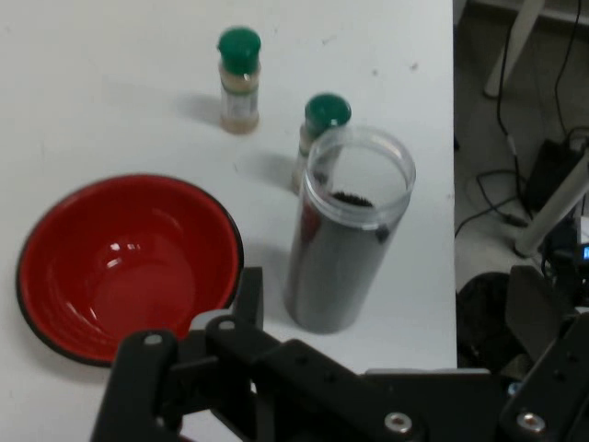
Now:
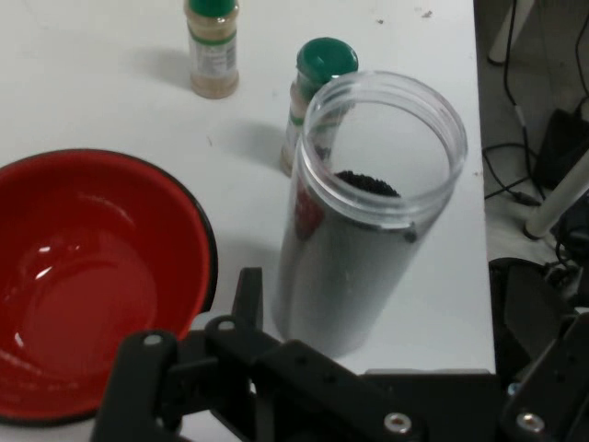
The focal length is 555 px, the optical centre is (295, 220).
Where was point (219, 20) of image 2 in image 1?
[245, 78]
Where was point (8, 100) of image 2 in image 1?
[79, 134]
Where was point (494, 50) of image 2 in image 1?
[489, 84]
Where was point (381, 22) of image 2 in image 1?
[376, 74]
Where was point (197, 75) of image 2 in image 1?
[227, 118]
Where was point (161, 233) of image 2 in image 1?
[201, 238]
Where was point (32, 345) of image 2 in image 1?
[102, 317]
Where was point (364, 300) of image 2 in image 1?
[351, 285]
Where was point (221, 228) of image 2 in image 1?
[246, 234]
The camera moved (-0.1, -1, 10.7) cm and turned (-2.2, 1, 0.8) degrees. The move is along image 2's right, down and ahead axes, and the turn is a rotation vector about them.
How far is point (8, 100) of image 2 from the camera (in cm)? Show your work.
Same point in image 1: (79, 134)
Lens distortion: small
Corrected for the turn = (79, 134) rotated by (2.2, -1, -0.8) degrees = (65, 114)
Parallax in x = 65 − 8 = 57 px
Pixels from centre = 65 − 295 = -230 px
Depth = (focal length × move right − pixels from centre × move ahead) / parallax = (555 × (-0.1) − (-230) × 10.7) / 57 = (-55.5 − (-2461)) / 57 = 2405.5 / 57 = 42.2 cm
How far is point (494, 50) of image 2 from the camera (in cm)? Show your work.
Same point in image 1: (489, 84)
Lens distortion: small
Corrected for the turn = (489, 84) rotated by (2.2, -1, -0.8) degrees = (478, 59)
Parallax in x = 478 − 494 = -16 px
Pixels from centre = 478 − 295 = 183 px
Depth = (focal length × move right − pixels from centre × move ahead) / parallax = (555 × (-0.1) − 183 × 10.7) / (-16) = (-55.5 − 1958.1) / (-16) = -2013.6 / (-16) = 125.8 cm
